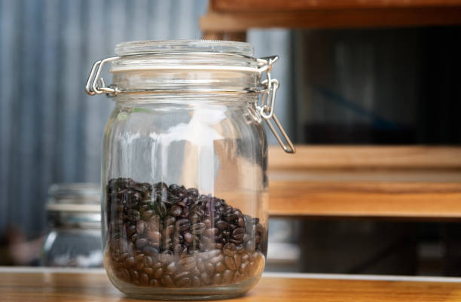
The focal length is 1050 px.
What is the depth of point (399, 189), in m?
0.93
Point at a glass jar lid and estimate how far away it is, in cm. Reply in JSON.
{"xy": [192, 74], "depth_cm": 68.7}
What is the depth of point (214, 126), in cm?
69.3
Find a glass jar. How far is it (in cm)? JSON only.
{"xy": [185, 167], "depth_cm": 68.7}
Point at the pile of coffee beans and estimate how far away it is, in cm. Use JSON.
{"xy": [179, 236], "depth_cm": 66.7}
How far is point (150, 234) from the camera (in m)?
0.67
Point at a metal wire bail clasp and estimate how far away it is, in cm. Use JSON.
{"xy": [270, 102], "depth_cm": 71.9}
